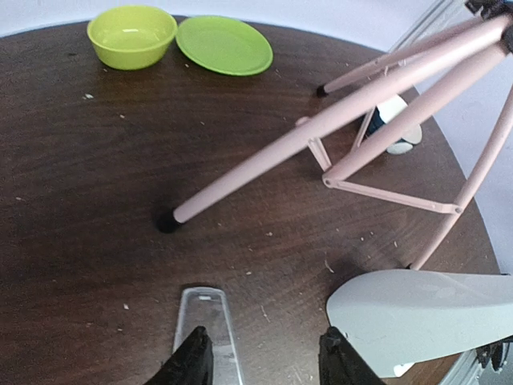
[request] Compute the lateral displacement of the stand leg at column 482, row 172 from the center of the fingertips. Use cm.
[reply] Right: 18.5 cm
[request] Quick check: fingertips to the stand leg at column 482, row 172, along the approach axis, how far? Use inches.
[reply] About 4.4 in
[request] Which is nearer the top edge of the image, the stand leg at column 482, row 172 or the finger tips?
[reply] The stand leg at column 482, row 172
